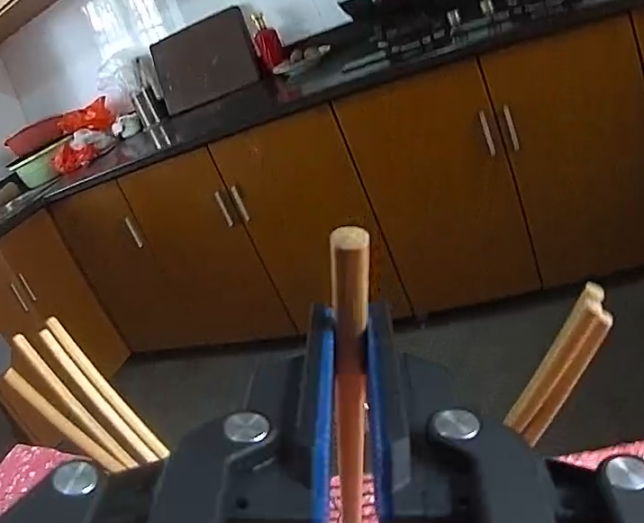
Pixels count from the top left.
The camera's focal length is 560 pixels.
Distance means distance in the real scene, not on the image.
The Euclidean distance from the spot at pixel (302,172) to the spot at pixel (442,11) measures 0.6 m.
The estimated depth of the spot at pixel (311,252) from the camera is 1.6 m.
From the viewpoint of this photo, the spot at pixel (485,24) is 1.2 m away.
